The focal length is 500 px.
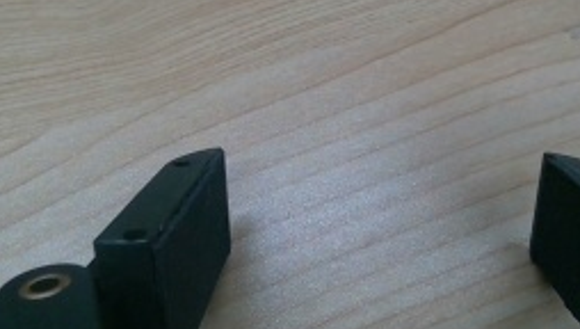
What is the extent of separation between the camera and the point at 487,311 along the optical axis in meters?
0.098

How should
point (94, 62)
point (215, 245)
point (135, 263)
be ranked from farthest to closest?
point (94, 62) → point (215, 245) → point (135, 263)

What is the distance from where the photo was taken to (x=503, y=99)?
0.400ft

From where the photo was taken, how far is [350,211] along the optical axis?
0.111 meters

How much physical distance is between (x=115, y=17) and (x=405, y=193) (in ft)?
0.311

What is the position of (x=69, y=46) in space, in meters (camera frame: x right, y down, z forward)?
(-0.059, -0.032, 0.139)

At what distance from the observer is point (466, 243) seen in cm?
10.5

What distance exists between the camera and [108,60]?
13.6cm

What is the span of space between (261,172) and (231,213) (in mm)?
12

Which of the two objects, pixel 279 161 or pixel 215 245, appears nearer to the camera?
pixel 215 245

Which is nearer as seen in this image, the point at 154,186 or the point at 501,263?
the point at 154,186

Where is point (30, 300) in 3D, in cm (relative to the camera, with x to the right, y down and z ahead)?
(-3.1, 1.7, 6.3)

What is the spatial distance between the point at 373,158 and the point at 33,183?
0.079 m

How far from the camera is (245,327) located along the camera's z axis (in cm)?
10.1

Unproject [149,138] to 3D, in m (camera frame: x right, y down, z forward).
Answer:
(-0.034, -0.006, 0.124)

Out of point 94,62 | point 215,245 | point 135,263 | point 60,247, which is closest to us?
point 135,263

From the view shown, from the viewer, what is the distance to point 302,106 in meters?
0.125

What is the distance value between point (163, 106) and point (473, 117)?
78 mm

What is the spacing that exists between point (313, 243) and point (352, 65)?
50 mm

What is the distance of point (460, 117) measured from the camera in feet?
0.395

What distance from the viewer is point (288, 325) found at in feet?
0.330

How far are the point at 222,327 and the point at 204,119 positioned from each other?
1.99 inches

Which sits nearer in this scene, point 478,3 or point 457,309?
point 457,309
